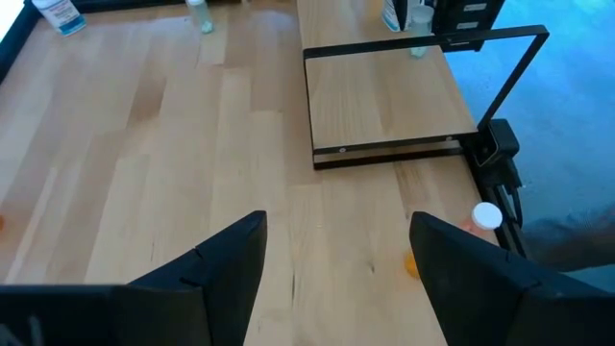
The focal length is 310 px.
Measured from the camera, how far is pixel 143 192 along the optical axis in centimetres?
40.6

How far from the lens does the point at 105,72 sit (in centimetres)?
52.7

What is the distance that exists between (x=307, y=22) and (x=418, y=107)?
23.5 cm

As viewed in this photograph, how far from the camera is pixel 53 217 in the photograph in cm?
39.4

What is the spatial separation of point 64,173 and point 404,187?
460mm

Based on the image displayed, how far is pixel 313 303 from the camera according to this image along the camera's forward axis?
0.33m

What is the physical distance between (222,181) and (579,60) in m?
2.08

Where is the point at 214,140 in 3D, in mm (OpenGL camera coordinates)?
(-136, 50, -441)

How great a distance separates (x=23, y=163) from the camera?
1.443ft

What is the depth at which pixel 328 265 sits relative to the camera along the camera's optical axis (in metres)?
0.34

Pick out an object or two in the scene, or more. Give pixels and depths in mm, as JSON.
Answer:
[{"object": "shelf", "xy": [389, 96], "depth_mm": 404}]

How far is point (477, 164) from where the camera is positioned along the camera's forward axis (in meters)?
0.39

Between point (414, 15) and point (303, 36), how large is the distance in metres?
0.17

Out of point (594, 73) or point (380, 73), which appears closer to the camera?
point (380, 73)

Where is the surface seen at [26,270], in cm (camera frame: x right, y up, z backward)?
(-33.3, -11.1, -36.1)

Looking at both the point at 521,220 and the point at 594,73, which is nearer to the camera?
the point at 521,220

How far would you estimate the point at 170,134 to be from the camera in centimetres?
45.2

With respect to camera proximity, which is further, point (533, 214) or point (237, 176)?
point (533, 214)
